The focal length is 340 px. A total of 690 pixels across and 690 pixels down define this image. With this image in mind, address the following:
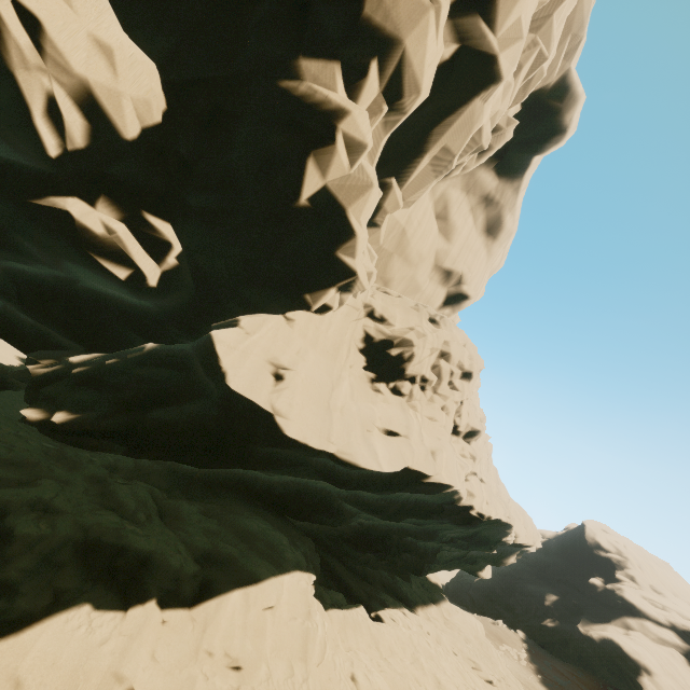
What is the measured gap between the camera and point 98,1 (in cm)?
696

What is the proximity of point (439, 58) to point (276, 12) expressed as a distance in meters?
5.73

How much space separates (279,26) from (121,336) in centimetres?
1125

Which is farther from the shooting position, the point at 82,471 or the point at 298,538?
the point at 298,538

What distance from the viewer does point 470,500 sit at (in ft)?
48.8

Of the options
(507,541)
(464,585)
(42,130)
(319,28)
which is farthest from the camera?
(464,585)

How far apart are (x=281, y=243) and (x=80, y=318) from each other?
727cm

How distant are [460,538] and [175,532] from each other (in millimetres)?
15292

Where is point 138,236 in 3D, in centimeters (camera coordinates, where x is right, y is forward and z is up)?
(-585, 977, 307)

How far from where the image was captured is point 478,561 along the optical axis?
2819cm

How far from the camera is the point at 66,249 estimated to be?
931 centimetres

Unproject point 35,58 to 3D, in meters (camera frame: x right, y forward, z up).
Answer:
(-6.00, 6.68, 5.55)

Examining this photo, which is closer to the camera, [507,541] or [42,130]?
[42,130]

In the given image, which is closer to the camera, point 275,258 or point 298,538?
point 275,258

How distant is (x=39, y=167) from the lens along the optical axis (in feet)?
28.7

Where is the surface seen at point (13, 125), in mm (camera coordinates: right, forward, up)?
(-7372, 7672, 4879)

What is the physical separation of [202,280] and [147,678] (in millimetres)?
10877

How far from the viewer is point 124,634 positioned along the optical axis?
7586mm

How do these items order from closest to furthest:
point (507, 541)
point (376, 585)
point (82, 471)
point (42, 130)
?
1. point (42, 130)
2. point (82, 471)
3. point (507, 541)
4. point (376, 585)

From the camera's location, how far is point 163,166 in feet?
31.0

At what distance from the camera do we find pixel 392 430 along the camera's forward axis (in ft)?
35.9

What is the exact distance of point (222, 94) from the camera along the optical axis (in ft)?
31.8

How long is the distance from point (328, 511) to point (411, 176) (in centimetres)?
1692
